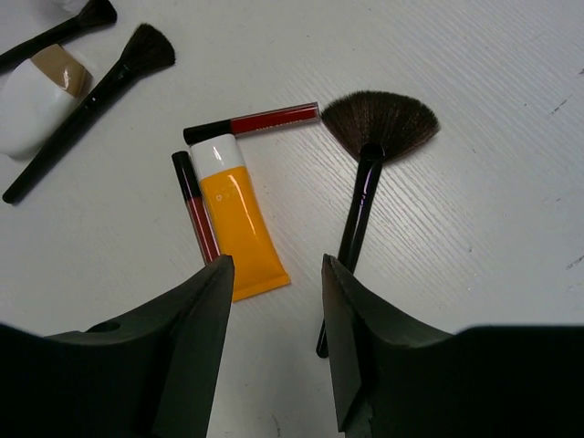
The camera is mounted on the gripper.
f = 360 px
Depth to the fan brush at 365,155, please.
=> 0.25 m.
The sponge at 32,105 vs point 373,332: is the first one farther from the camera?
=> Yes.
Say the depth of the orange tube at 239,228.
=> 0.25 m.
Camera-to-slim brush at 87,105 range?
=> 0.29 m.
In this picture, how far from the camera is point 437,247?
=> 0.24 m.
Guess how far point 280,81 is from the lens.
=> 0.27 m.
